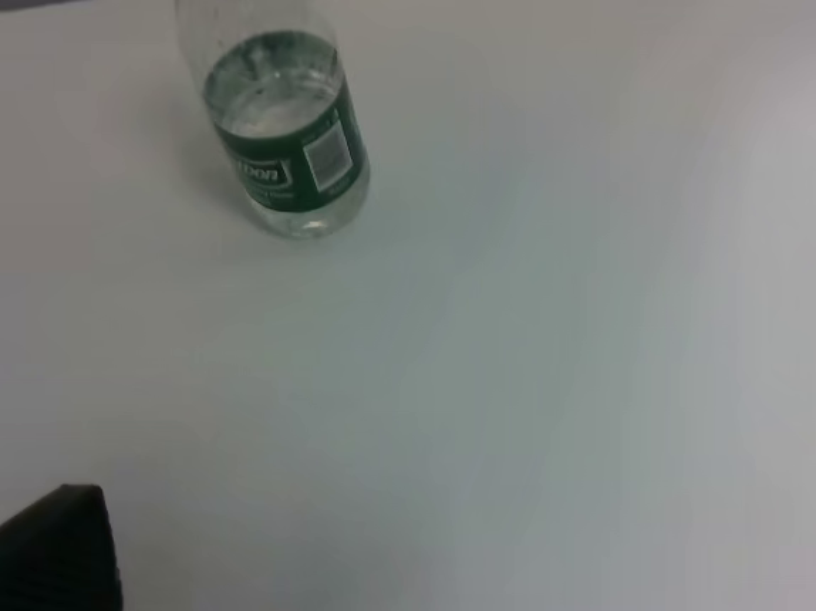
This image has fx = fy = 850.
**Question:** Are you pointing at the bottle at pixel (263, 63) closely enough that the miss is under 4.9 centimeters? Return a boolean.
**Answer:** False

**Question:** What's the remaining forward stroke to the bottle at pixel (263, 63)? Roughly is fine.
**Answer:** Approximately 0.26 meters.

